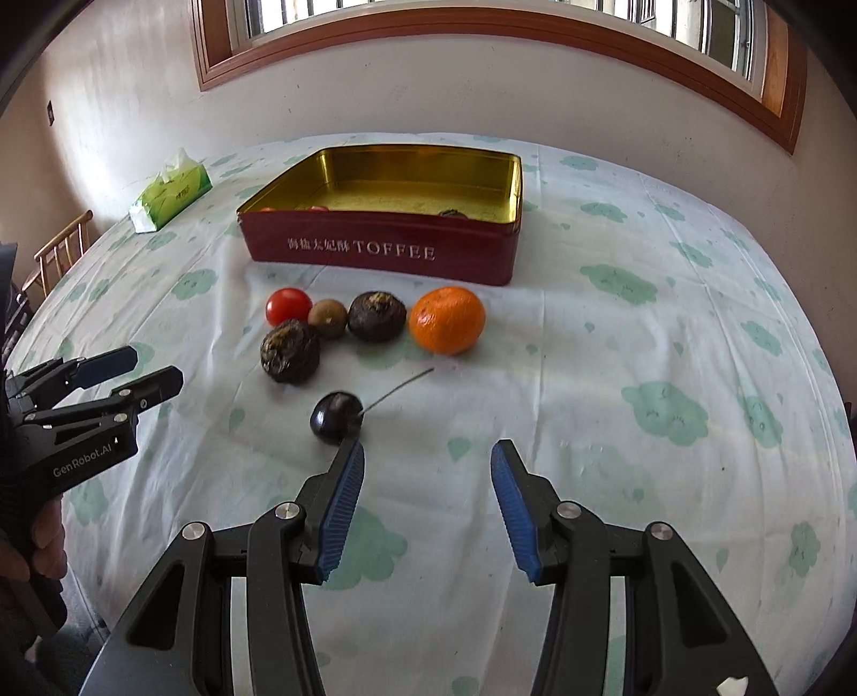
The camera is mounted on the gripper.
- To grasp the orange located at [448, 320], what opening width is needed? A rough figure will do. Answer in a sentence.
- It's about 4 centimetres across.
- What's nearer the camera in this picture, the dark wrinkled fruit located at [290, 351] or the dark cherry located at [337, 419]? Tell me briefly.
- Should be the dark cherry.
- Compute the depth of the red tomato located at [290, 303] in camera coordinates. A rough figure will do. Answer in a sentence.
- I'd estimate 19 centimetres.
